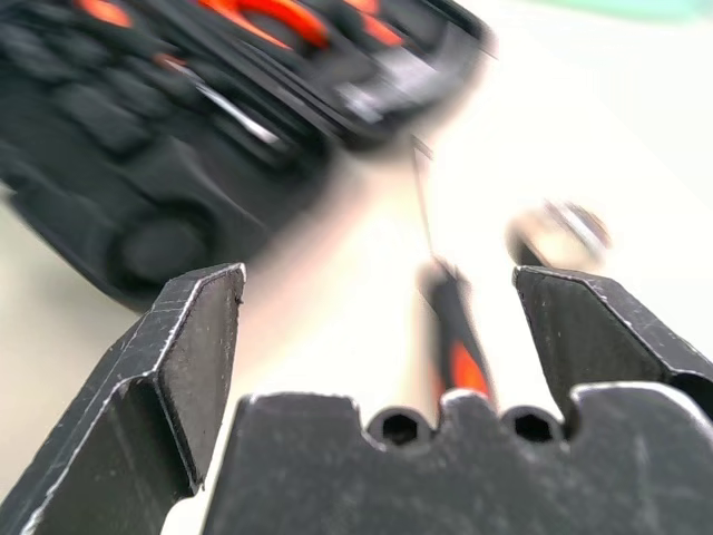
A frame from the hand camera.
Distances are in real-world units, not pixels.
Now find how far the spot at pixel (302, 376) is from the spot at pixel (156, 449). around 0.149 m
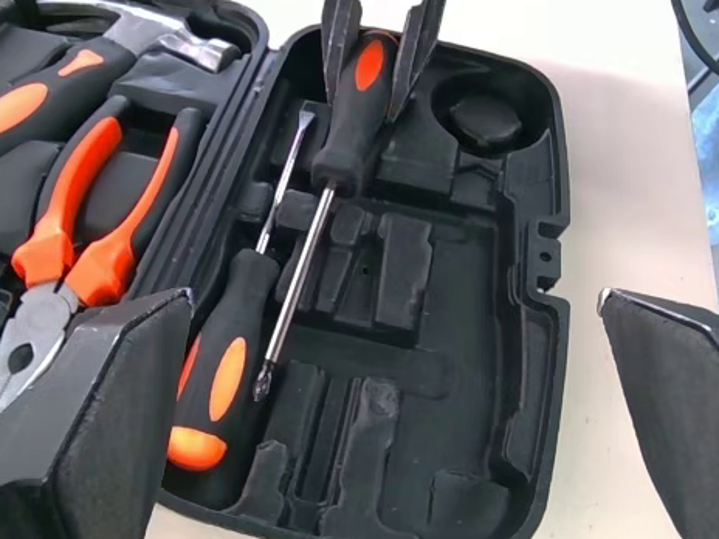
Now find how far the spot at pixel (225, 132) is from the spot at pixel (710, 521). around 0.233 m
